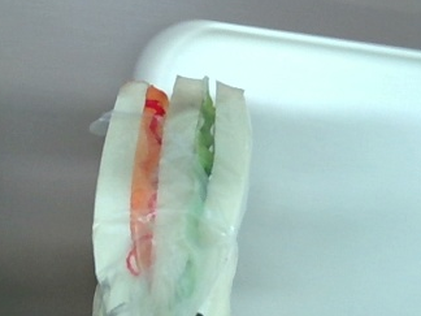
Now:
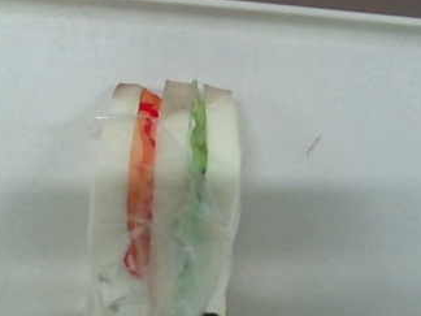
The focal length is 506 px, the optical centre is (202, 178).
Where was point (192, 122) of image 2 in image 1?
moved
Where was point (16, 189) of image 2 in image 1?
[378, 187]
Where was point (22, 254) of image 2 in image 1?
[374, 230]
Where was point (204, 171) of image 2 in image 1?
moved
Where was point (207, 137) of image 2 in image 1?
moved
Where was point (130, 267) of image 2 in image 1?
moved
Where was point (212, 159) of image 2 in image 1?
moved
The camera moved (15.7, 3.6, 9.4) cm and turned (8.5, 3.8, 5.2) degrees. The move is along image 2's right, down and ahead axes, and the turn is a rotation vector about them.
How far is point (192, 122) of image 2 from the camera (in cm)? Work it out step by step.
In image 1: it moved, so can't triangulate
Depth by eye ≈ 17.0 cm
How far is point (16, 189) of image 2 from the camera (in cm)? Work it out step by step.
In image 1: (378, 187)
Lens distortion: small
Corrected for the turn = (378, 187) rotated by (-8.5, -3.8, -5.2) degrees = (346, 247)
Disparity in x = 346 - 16 = 330 px
Pixels from centre = 346 - 202 = 144 px
Depth = (focal length · move right - pixels from centre · move ahead) / disparity = (506 · 15.7 - 144 · 9.4) / 330 = (7944.2 - 1353.6) / 330 = 6590.6 / 330 = 20.0 cm
